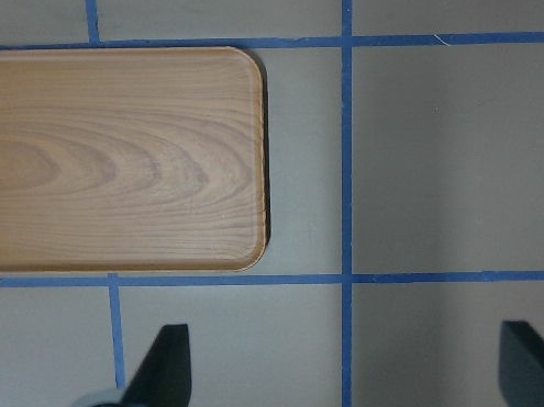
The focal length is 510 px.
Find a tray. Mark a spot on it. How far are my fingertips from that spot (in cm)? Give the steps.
Where the fingertips would meet: pixel (341, 335), depth ≈ 16.0 cm
Tray: pixel (102, 159), depth ≈ 50.8 cm
Forward = object depth - fingertip depth = 50.8 - 16.0 = 34.8 cm
Right of the fingertips ≈ -21.1 cm
Down from the fingertips ≈ -5.1 cm
Straight-line distance = √(forward² + right² + down²) = √(34.8² + (-21.1)² + (-5.1)²) = 41.0 cm
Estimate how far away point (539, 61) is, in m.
0.490
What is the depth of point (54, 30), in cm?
49.0
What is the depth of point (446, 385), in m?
0.545
